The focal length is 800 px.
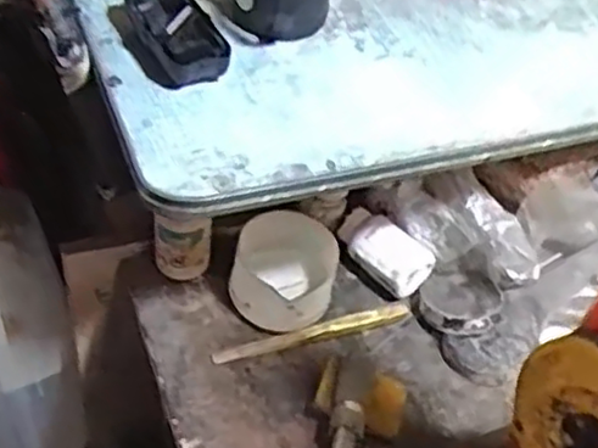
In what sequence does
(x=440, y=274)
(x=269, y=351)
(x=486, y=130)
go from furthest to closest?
1. (x=440, y=274)
2. (x=269, y=351)
3. (x=486, y=130)

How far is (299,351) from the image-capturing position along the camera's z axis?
66.5cm

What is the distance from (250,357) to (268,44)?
25.3 centimetres

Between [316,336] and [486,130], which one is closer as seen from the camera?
[486,130]

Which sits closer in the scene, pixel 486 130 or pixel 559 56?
pixel 486 130

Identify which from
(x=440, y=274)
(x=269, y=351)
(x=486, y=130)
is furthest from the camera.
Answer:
(x=440, y=274)

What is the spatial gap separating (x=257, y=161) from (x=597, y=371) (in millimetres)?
247

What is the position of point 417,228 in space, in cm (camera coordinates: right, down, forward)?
(10.3, 0.4, 70.4)

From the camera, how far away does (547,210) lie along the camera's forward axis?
680mm

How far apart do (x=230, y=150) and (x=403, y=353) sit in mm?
253

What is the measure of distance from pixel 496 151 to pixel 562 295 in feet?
0.55

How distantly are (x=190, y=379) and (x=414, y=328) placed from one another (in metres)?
0.21

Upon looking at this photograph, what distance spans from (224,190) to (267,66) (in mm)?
148

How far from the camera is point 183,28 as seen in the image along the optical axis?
61.0cm

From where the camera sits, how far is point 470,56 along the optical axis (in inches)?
25.95

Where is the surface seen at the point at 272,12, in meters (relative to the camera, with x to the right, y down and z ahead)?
(-0.021, -0.161, 0.620)

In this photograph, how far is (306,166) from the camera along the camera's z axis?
548 millimetres

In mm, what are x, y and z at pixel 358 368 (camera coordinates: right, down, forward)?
(47, 114, 628)

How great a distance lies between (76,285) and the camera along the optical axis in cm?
73.8

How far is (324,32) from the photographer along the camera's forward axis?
0.66 metres

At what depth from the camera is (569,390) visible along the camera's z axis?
0.46m

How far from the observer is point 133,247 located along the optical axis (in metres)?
0.71

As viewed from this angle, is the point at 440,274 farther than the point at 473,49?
Yes
